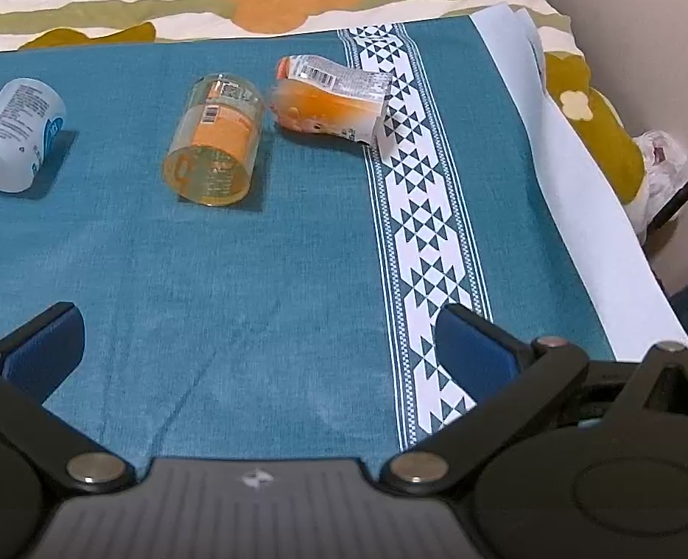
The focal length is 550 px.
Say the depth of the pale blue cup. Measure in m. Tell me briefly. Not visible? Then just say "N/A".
I'd say 0.330 m.
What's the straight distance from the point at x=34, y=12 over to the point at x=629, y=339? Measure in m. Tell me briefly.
Approximately 0.981 m.
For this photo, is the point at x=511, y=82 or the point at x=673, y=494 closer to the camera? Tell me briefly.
The point at x=673, y=494 is in front.
